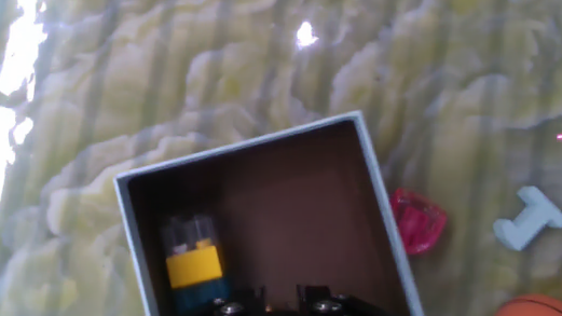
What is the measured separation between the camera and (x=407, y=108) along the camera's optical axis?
0.35 m

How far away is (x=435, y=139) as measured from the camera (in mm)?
348

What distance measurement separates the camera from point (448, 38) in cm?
35.4

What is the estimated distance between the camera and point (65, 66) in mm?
348

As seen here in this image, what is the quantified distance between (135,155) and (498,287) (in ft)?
0.89

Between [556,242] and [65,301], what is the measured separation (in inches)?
13.49

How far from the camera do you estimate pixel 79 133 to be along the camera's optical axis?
344mm

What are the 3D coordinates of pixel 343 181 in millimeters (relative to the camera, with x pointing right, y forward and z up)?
(44, 342, -17)

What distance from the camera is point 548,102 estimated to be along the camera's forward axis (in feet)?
1.15

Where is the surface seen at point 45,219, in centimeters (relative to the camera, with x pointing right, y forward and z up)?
(-16.1, 33.9, -4.2)

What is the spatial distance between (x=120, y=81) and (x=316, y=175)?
6.05 inches

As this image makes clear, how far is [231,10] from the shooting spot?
35.3 centimetres

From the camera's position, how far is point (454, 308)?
0.34m

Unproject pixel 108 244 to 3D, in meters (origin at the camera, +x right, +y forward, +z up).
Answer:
(-0.119, 0.338, -0.059)

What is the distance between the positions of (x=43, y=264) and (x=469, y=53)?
0.33 meters

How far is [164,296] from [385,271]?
14.9cm

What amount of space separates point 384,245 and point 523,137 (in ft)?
0.42

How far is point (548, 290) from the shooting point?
0.34 metres
